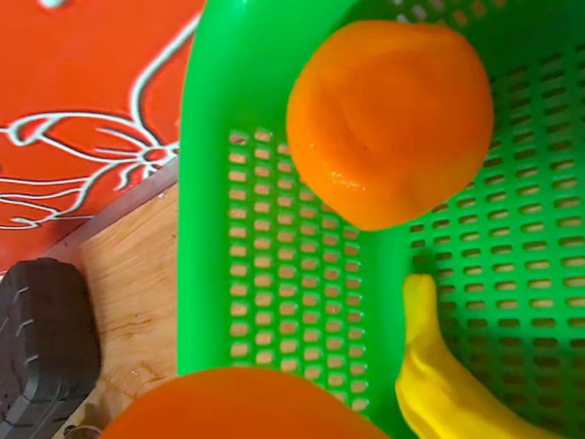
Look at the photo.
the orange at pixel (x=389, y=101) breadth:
7.1 centimeters
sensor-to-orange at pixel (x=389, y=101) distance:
16.0 centimeters
